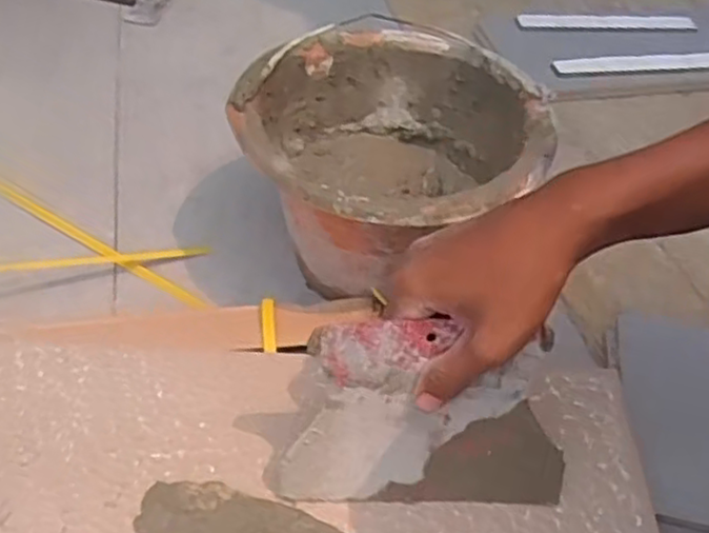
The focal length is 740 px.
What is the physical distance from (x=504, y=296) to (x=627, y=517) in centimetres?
19.1

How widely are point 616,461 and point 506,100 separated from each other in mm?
309

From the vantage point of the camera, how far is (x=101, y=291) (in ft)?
2.047

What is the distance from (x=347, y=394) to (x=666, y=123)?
62.2cm

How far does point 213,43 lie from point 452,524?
0.720 meters

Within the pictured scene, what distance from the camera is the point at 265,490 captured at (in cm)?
46.7

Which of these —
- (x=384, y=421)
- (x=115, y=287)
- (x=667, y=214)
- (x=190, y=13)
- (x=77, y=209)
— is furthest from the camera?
(x=190, y=13)

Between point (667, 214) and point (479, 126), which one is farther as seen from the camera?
point (479, 126)

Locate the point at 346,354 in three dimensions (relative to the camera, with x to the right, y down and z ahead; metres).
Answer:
(-0.004, 0.048, 0.406)

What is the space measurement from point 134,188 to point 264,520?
0.403 metres

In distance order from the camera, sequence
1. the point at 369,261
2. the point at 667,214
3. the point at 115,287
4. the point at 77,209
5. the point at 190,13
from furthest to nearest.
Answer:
the point at 190,13 > the point at 77,209 > the point at 115,287 > the point at 369,261 > the point at 667,214

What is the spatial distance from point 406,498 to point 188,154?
18.15 inches

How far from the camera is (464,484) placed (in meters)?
0.455

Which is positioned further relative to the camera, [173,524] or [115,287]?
[115,287]

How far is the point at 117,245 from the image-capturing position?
2.235 ft

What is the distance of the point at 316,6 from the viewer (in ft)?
3.628

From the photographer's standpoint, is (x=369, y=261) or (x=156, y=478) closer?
(x=156, y=478)

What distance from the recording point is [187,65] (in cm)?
92.8

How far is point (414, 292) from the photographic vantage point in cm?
39.2

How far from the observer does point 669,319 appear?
0.629 m

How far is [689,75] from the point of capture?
90.9 cm

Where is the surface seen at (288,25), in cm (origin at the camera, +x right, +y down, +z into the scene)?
(-8.6, -31.5, 96.9)

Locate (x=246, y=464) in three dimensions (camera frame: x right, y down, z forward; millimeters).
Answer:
(-70, 129, 481)
